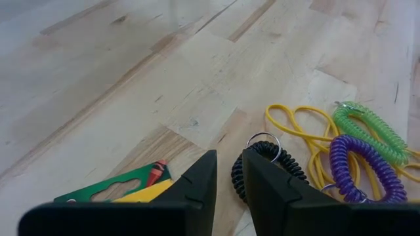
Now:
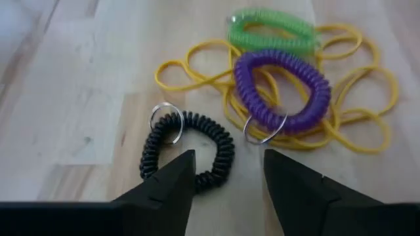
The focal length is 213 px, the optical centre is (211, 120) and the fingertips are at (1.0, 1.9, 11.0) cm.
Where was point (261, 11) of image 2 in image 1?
[368, 113]
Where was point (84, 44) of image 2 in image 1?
[220, 57]
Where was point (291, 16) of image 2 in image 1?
[390, 130]
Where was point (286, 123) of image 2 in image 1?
[365, 202]
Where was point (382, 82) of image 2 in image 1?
out of view
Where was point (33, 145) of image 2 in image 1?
[152, 103]
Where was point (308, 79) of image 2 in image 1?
[388, 183]
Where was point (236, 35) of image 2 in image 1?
[341, 118]
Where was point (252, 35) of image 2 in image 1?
[354, 125]
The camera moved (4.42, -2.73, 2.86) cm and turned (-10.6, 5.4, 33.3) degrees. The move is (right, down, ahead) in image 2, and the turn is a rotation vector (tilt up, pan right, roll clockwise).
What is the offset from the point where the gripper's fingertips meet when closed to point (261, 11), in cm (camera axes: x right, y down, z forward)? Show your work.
Match in image 1: (368, 113)
Lens distortion: small
With the camera's turn undone = (368, 113) rotated by (10.6, -5.4, -33.3) degrees = (308, -4)
Disparity in x = 308 - 261 = 47 px
Pixels from centre = 308 - 211 = 97 px
Depth = (focal length · move right - pixels from centre · move ahead) / disparity = (213 · 4.42 - 97 · 2.86) / 47 = (941.46 - 277.42) / 47 = 664.04 / 47 = 14.1 cm
Right of the camera = (x - centre x) · depth / focal length = (261 - 211) · 14.1 / 213 = 3.3 cm
Down from the camera = (y - centre y) · depth / focal length = (11 - 120) · 14.1 / 213 = -7.2 cm
Offset = (right, down, depth) - fingertips = (3.3, -7.2, 14.1) - (1.0, 1.9, 11.0) = (2.3, -9.1, 3.1) cm
Between the fingers? no
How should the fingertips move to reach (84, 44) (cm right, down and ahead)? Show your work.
Match in image 1: (220, 57)
Lens distortion: small
With the camera's turn undone = (220, 57) rotated by (10.6, -5.4, -33.3) degrees = (150, 25)
Disparity in x = 150 - 84 = 66 px
Pixels from centre = 150 - 211 = -61 px
Depth = (focal length · move right - pixels from centre · move ahead) / disparity = (213 · 4.42 - (-61) · 2.86) / 66 = (941.46 - (-174.46)) / 66 = 1115.92 / 66 = 16.9 cm
Right of the camera = (x - centre x) · depth / focal length = (84 - 211) · 16.9 / 213 = -10.1 cm
Down from the camera = (y - centre y) · depth / focal length = (44 - 120) · 16.9 / 213 = -6.0 cm
Offset = (right, down, depth) - fingertips = (-10.1, -6.0, 16.9) - (1.0, 1.9, 11.0) = (-11.1, -7.9, 5.9) cm
Between the fingers? no
